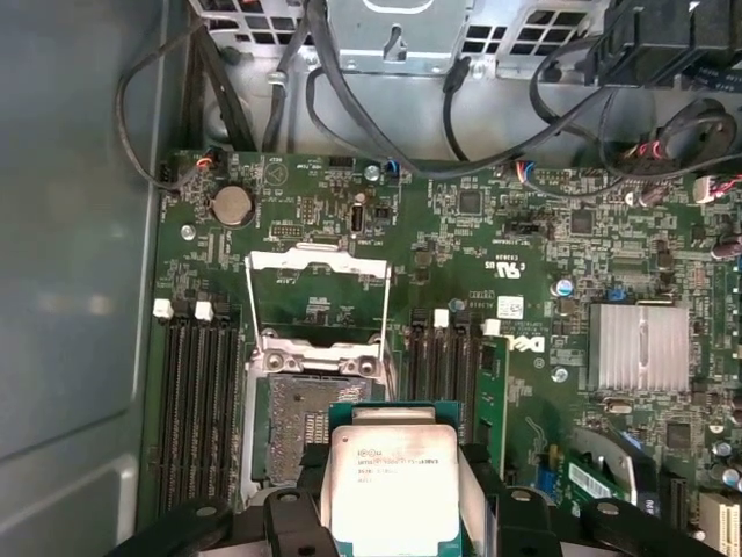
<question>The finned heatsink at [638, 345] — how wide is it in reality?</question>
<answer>About 4.6 centimetres.</answer>
